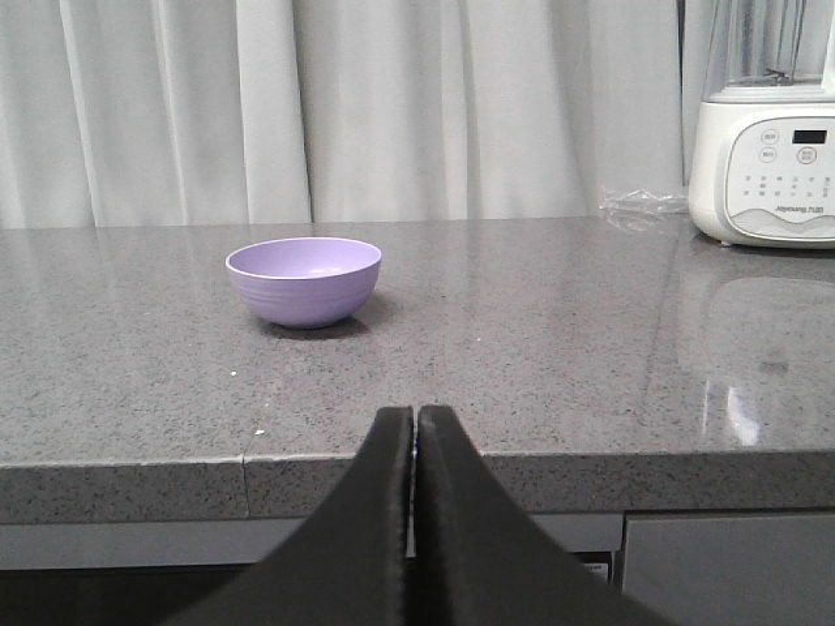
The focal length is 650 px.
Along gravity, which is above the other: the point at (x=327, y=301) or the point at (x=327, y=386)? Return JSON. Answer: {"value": "point at (x=327, y=301)"}
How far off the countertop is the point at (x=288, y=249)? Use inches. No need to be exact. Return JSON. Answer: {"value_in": 2}
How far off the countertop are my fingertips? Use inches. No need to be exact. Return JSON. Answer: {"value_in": 5}
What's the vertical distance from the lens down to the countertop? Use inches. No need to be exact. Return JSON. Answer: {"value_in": 8}
